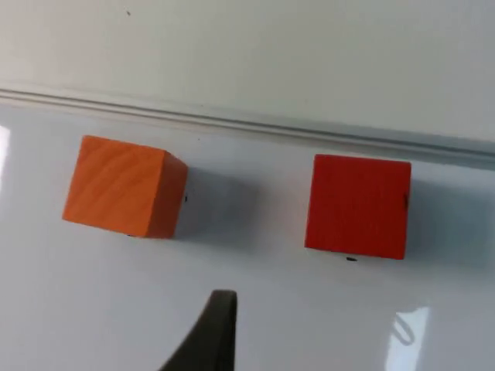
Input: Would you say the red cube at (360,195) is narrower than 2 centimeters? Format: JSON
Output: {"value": false}
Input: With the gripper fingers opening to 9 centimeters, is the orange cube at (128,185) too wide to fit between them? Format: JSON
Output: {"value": false}
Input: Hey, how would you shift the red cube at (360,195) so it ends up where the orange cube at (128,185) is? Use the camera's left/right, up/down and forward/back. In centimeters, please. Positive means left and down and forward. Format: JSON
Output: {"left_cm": 11.8, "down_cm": -0.5, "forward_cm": 2.0}
